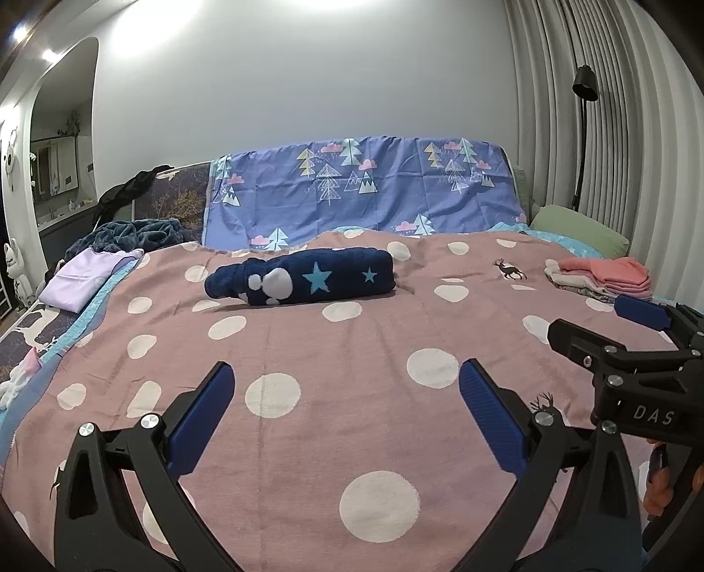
How far into the scene is the pink dotted bedspread seen at (330, 387), counting from the camera? No need to be exact. Don't use digits.
Answer: Thirty centimetres.
Please estimate how far the surface at (468, 212) lies from the dark blanket seen at (132, 233). No need to be exact. Don't use digits.
Answer: One hundred forty-six centimetres.
camera to the surface at (177, 421) longer than camera to the dark blanket seen at (132, 233)? Yes or no?
Answer: No.
How far is the surface at (179, 195) from where the picture was taken? No need to be exact. Don't use digits.
Answer: One hundred four centimetres.
